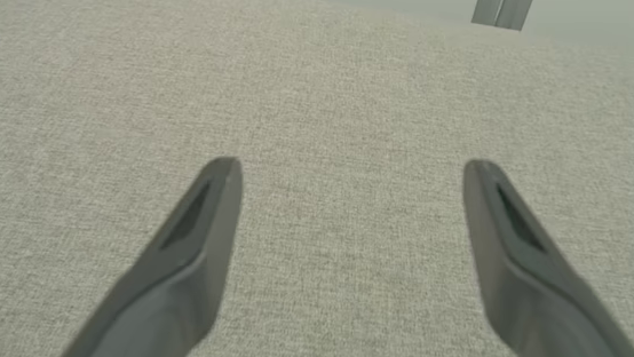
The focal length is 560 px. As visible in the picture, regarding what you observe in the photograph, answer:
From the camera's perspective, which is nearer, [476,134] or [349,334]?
[349,334]

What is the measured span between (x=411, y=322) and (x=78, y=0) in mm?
341

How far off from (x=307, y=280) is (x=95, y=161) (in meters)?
0.120

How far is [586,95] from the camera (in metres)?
0.375

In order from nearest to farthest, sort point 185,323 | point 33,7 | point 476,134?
point 185,323, point 476,134, point 33,7

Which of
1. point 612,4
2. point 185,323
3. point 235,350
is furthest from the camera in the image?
point 612,4

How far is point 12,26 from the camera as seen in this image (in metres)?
0.367

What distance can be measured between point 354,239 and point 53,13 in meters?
0.284

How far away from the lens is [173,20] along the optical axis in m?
0.396

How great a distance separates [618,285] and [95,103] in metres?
0.277

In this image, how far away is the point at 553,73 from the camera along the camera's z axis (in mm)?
399

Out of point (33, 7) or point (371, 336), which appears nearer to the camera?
point (371, 336)

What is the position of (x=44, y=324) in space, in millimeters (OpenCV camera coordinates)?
(-100, 54, 209)

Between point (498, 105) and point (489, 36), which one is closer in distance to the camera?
point (498, 105)

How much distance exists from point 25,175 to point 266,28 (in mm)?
202

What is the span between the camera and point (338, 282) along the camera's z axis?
23.4 centimetres

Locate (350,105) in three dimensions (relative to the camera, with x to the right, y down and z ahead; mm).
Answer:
(20, -43, 327)

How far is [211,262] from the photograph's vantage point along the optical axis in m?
0.086

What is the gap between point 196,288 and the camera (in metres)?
0.082

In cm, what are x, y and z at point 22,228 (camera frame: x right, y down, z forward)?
(-12.4, 2.1, 23.8)

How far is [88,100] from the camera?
12.11 inches

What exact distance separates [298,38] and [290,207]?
17.5 cm

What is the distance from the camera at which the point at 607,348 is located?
2.59 inches
